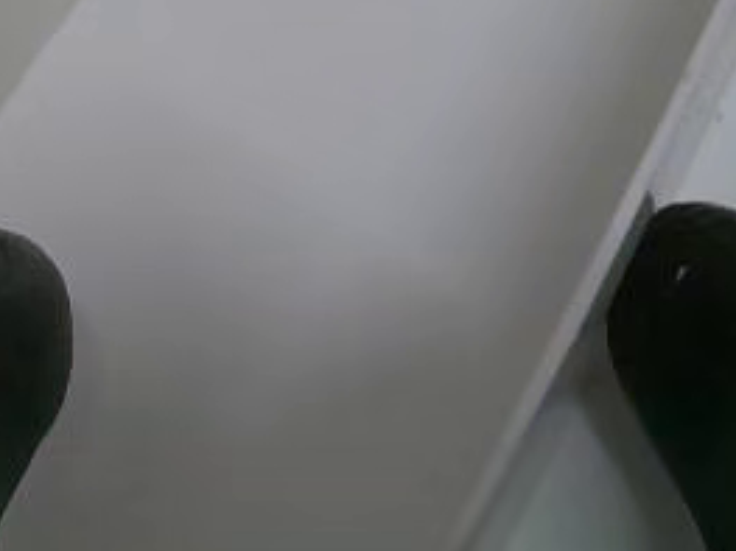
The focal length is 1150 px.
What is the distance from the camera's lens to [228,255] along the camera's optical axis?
0.380 feet

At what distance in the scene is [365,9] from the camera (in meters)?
0.125

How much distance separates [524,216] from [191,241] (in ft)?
0.110

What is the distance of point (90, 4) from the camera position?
0.130m

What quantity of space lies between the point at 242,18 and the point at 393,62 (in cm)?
1.9

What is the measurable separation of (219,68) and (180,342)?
32 mm

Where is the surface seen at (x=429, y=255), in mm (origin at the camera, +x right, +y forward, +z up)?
(6, 112, 2)

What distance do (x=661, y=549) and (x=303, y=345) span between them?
37 millimetres

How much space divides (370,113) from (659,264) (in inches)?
1.58

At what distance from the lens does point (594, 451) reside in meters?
0.099

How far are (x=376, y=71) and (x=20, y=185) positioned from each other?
0.133 feet

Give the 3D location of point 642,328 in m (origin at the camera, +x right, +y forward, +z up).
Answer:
(0.021, 0.092, -0.004)

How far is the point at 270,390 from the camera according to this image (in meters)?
0.109

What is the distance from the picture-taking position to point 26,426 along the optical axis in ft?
0.291

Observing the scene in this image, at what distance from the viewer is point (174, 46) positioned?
12.7 cm

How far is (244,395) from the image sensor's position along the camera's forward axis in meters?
0.110

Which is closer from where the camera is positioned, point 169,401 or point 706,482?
point 706,482

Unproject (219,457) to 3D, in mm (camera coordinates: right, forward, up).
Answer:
(-14, 106, -17)

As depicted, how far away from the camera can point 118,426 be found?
10.7 cm
